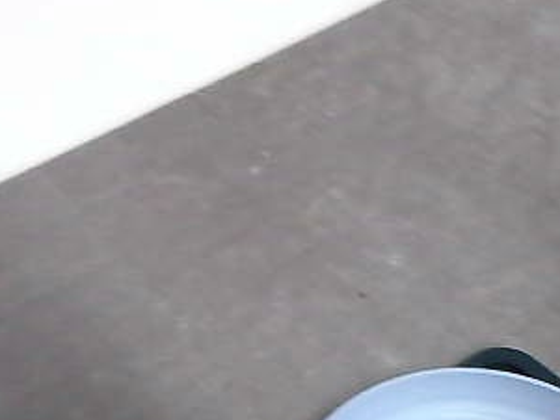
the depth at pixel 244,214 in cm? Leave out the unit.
64.4
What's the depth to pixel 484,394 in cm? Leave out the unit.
49.2
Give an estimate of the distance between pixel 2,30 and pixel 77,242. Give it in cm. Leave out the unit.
16.0
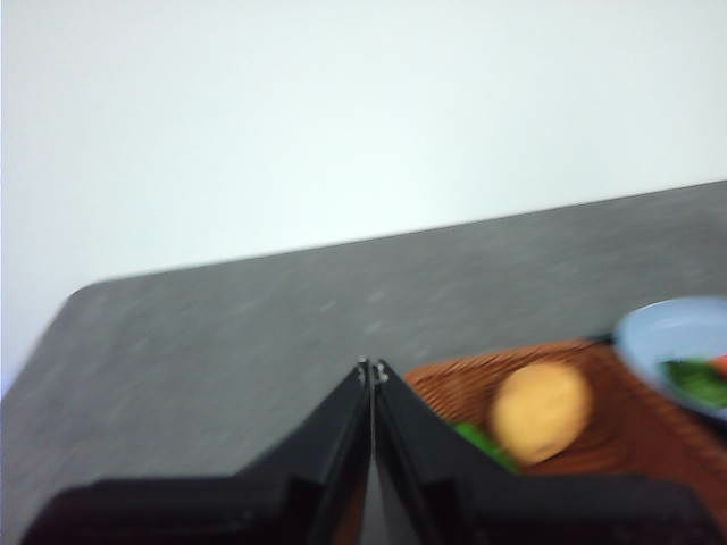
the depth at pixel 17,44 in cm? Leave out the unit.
63.1
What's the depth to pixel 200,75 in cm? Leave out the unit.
68.9
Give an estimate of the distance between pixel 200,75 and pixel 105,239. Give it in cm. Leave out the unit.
27.5
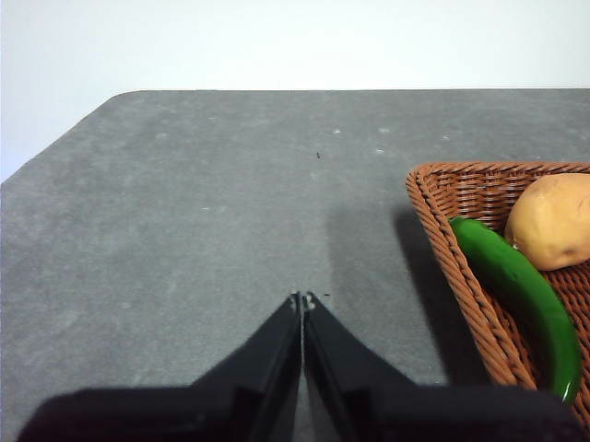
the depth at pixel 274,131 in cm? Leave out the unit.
57.3
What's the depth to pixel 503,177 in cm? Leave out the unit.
34.5
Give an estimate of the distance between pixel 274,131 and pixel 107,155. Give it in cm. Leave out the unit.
21.2
